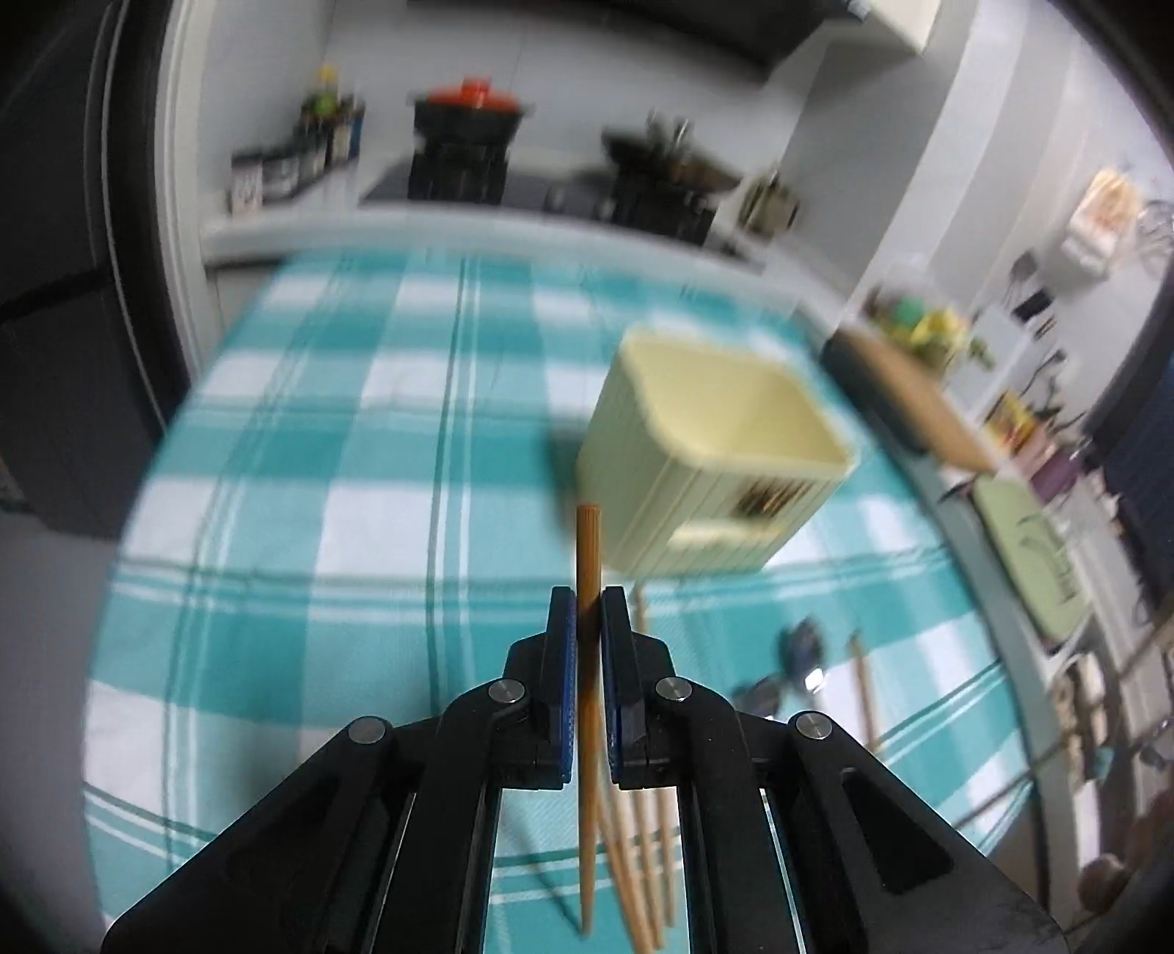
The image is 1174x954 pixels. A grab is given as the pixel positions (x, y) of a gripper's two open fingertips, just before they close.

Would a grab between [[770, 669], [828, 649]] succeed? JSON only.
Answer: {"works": true}

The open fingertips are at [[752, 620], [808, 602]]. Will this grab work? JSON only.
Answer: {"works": false, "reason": "misses"}

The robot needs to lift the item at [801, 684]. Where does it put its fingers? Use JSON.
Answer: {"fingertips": [[776, 669], [824, 652]]}

